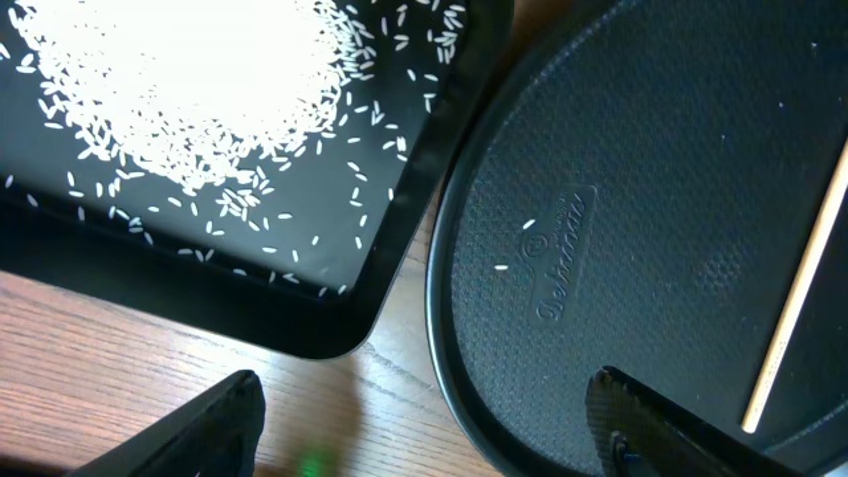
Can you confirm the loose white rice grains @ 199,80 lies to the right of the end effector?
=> No
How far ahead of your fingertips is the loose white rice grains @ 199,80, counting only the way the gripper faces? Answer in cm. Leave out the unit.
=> 12.9
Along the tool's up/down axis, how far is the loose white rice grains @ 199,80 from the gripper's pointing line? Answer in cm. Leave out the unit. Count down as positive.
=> -5.2
